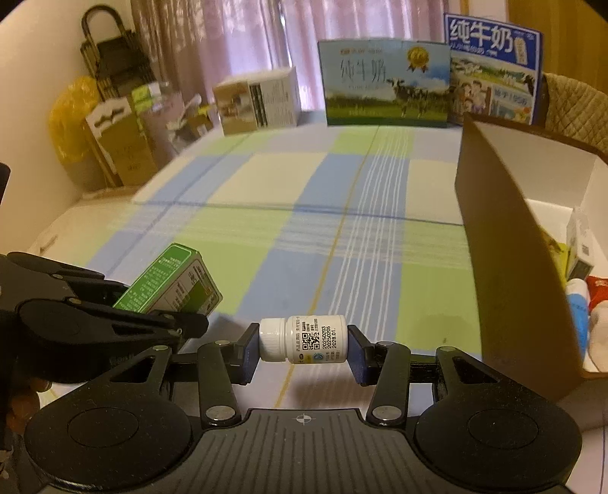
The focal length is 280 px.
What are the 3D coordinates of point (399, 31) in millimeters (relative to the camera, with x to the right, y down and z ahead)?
(477, -1141, 991)

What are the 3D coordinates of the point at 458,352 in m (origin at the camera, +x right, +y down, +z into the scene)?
(0.053, 0.030, 0.083)

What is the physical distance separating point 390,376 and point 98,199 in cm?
165.6

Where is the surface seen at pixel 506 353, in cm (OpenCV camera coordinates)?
(13.3, 5.9, 14.4)

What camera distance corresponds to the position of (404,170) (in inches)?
16.20

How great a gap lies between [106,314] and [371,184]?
1.202 feet

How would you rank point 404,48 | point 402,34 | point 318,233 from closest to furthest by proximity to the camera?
point 318,233, point 404,48, point 402,34

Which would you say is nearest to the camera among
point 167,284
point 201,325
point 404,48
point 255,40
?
point 167,284

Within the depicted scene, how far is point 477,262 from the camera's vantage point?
241 mm

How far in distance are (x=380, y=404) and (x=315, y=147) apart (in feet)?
1.686

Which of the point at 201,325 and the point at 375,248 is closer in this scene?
the point at 201,325

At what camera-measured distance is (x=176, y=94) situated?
1185mm

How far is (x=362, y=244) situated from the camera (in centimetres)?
30.8

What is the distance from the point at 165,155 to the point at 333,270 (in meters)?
1.208

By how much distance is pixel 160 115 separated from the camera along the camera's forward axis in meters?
1.079

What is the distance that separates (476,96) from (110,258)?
2.510ft

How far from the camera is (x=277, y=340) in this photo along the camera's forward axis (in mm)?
130

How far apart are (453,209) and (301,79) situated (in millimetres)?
1400

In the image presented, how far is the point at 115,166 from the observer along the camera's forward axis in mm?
1129

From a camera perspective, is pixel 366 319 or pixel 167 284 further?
pixel 366 319

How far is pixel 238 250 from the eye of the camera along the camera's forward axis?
32.9 centimetres

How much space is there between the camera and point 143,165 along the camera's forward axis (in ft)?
3.646

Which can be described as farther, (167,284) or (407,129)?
(407,129)
